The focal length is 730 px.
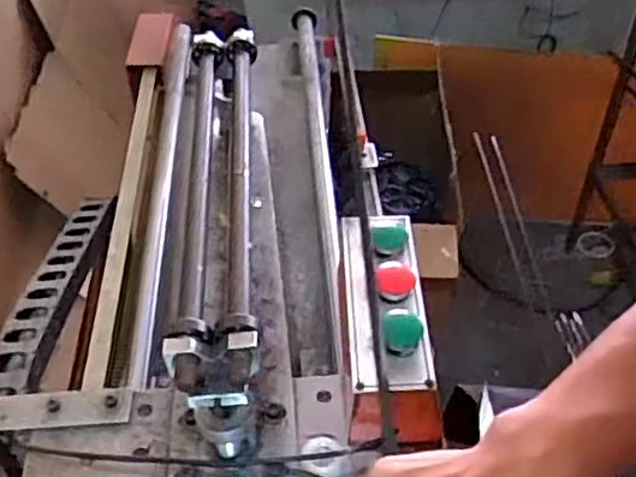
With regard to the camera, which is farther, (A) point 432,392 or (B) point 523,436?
(A) point 432,392

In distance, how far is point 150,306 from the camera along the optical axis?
944 millimetres

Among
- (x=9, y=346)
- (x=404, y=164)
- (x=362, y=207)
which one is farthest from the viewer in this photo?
(x=404, y=164)

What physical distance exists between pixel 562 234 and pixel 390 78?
0.572m

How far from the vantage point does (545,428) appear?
0.363 meters

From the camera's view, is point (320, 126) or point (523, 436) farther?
point (320, 126)

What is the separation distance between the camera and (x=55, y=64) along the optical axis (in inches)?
78.75

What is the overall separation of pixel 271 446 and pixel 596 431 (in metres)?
0.377

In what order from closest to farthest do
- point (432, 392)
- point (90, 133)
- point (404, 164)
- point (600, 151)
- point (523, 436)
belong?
point (523, 436), point (432, 392), point (600, 151), point (404, 164), point (90, 133)

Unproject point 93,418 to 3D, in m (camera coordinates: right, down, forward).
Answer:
(-0.218, 0.175, 0.697)

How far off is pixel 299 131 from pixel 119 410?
0.670 m

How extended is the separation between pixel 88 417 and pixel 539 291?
1.261 m

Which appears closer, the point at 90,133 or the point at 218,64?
the point at 218,64

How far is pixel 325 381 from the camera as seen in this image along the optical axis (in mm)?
720

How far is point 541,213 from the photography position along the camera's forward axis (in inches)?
70.13

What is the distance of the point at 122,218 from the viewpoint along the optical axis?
1067 mm

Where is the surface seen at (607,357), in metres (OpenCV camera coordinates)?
(0.150, 0.062, 0.384)

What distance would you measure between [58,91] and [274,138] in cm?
103.9

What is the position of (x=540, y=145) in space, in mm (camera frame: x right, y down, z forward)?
(478, -199, 1602)

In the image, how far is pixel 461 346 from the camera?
1612 millimetres

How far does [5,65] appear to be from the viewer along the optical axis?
5.999 ft

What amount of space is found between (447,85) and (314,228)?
2.113ft

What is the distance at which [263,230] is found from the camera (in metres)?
0.869
